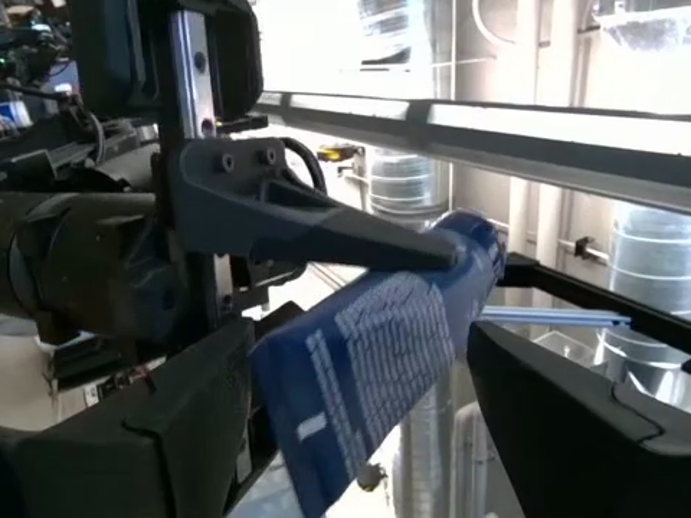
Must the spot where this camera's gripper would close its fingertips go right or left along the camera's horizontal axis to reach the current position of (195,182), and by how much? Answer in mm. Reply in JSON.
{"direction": "left", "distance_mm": 48}

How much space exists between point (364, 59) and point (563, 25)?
108.8cm

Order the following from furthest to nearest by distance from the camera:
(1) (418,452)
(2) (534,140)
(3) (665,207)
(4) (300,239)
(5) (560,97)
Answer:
(1) (418,452) → (5) (560,97) → (2) (534,140) → (3) (665,207) → (4) (300,239)

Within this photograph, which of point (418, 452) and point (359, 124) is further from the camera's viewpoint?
point (418, 452)

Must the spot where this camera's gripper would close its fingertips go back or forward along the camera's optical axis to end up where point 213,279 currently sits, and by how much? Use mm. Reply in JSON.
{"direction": "forward", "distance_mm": 55}

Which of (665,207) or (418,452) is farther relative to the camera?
(418,452)

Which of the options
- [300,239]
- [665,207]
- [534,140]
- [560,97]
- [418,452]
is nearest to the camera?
[300,239]

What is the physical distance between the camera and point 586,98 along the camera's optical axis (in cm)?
205.3

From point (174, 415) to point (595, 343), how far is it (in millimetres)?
2238

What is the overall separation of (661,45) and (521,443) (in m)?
1.846

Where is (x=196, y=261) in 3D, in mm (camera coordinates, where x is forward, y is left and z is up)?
(161, 53, -1)

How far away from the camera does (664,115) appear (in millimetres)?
1095

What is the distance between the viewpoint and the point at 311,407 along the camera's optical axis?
0.325ft

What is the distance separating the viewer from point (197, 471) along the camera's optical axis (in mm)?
70

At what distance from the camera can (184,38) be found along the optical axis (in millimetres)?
144

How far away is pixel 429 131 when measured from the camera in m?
1.783

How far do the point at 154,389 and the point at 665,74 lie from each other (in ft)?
6.194

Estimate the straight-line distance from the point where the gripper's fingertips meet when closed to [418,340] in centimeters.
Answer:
1.8

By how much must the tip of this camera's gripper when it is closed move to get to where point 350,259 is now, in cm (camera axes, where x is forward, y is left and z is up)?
(2.3, 0.2, 2.0)

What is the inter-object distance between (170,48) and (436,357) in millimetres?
123

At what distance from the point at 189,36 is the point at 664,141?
119.2 centimetres

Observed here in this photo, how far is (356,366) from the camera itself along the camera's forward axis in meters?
0.105

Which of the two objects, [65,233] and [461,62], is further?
[461,62]

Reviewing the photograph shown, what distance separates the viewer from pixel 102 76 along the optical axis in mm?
131

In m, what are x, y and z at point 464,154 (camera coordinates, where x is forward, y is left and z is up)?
(1.640, -0.406, 0.360)

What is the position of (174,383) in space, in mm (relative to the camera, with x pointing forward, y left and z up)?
(69, 26, -19)

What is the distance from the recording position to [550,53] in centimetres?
205.5
